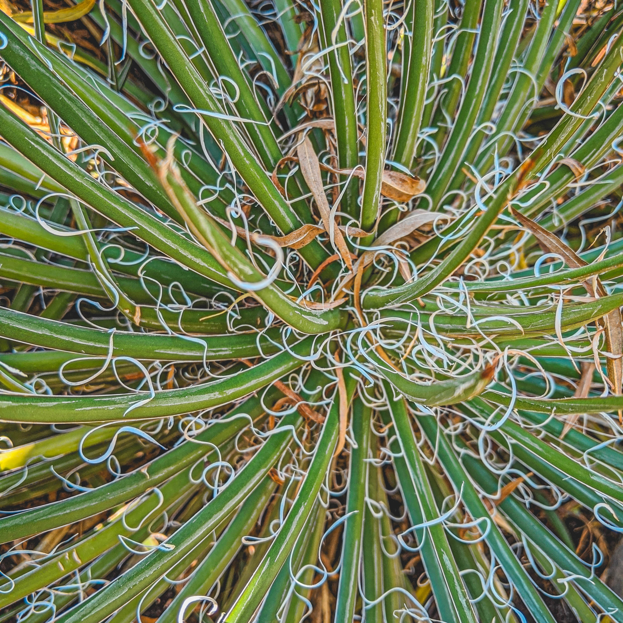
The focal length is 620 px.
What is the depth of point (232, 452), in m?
0.378
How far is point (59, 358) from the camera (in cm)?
31.8
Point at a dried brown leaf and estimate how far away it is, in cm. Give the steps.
Location: (320, 196)
Edges: (301, 141), (350, 271)
Size in the image = sqrt((350 - 301)^2 + (271 - 141)^2) = 139 px
Actual size ≈ 6.8 cm
Depth = focal length * actual size / size in the image = 620 * 6.8 / 139 = 30.3 cm
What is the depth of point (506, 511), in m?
0.364
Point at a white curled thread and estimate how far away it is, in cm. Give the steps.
Location: (113, 442)
Edges: (78, 451), (150, 435)
Size in the image = sqrt((150 - 78)^2 + (451 - 435)^2) = 74 px
Actual size ≈ 3.4 cm
Depth = focal length * actual size / size in the image = 620 * 3.4 / 74 = 28.5 cm
